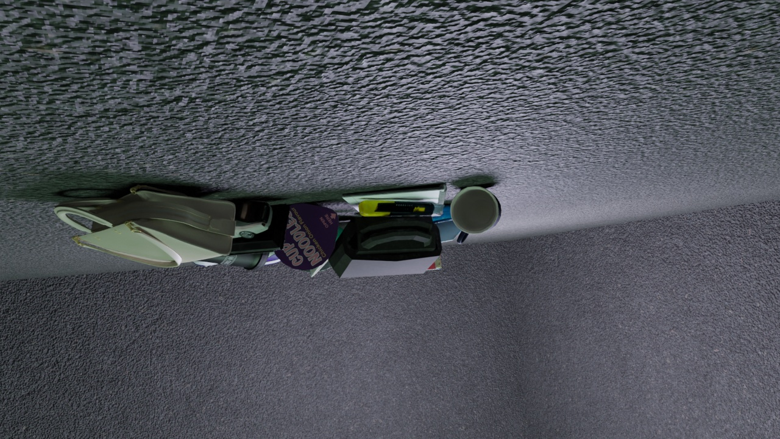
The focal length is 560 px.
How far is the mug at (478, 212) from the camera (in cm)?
104.2
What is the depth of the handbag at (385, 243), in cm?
107.7
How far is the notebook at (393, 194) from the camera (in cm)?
106.3
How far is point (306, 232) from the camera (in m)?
1.006
